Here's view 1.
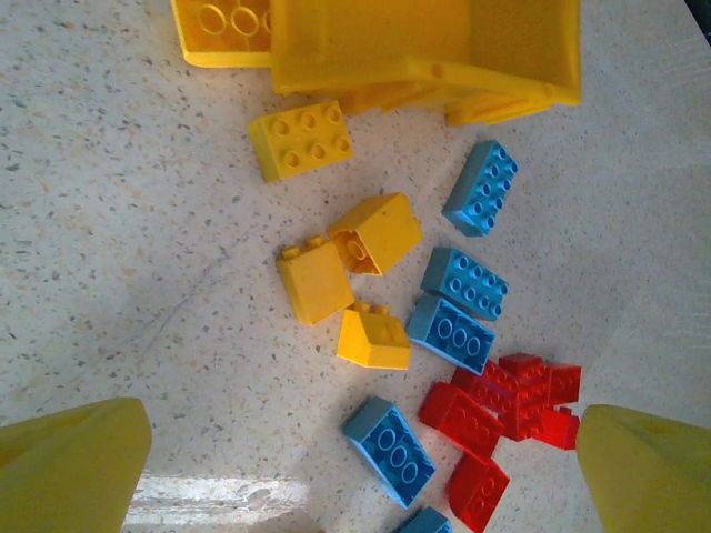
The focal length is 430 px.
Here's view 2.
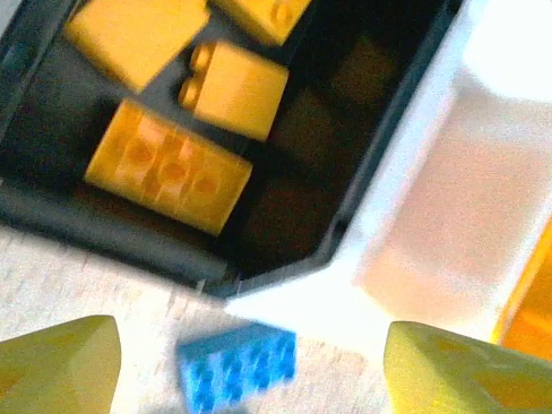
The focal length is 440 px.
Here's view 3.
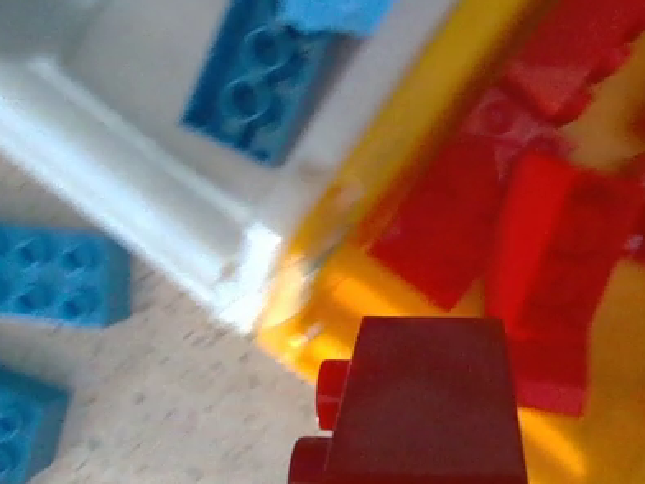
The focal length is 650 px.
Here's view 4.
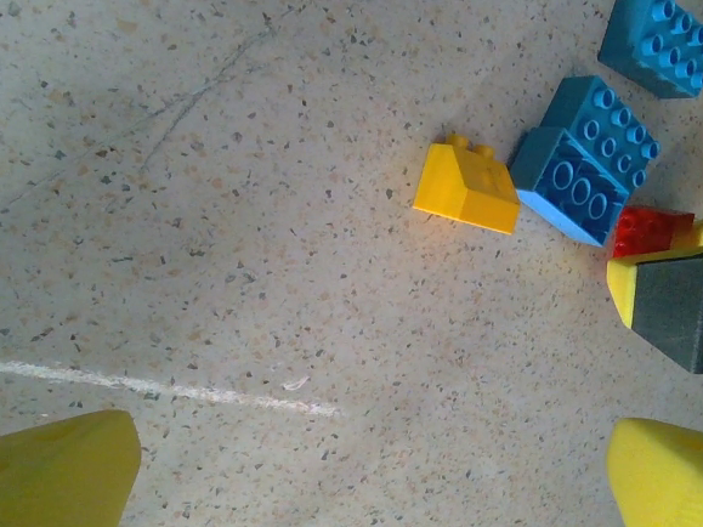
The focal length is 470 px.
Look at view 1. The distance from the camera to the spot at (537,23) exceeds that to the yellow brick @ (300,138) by 4.7 centimetres.
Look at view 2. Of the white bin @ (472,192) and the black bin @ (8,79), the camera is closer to the black bin.
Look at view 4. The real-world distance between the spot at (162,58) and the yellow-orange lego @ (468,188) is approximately 11.4 centimetres.
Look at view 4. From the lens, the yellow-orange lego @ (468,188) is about 17.9 centimetres away.
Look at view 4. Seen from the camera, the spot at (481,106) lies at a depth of 21.0 centimetres.
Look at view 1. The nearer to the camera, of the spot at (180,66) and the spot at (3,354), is the spot at (3,354).
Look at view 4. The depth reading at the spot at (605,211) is 23.6 centimetres.
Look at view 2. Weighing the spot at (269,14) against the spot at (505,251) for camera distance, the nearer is the spot at (269,14).
